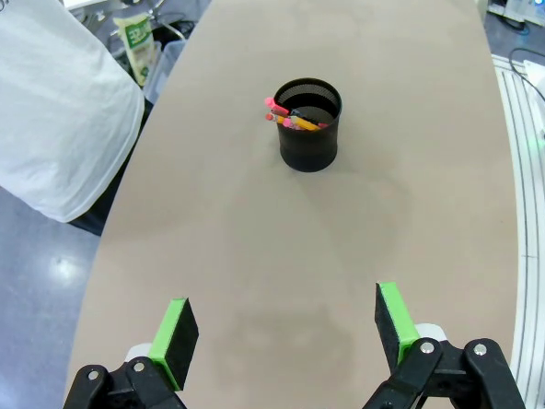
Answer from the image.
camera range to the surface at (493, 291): 0.364 metres
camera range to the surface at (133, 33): 1.591 metres
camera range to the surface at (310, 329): 0.383 metres
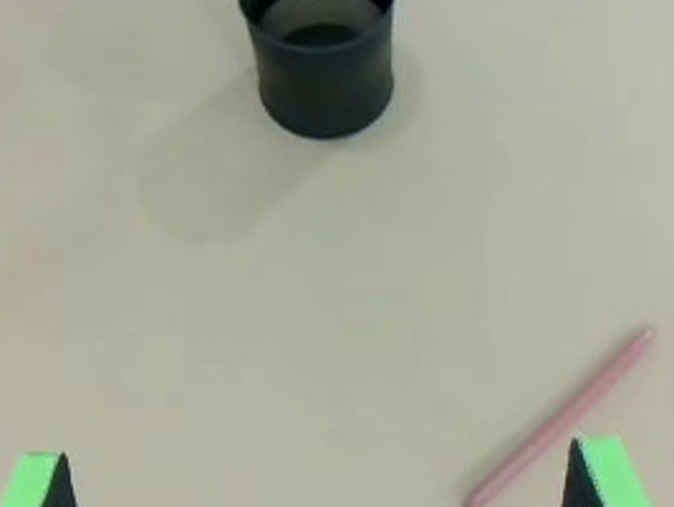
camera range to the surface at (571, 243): 0.507 metres
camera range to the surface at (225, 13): 0.570 metres
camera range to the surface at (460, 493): 0.462 metres
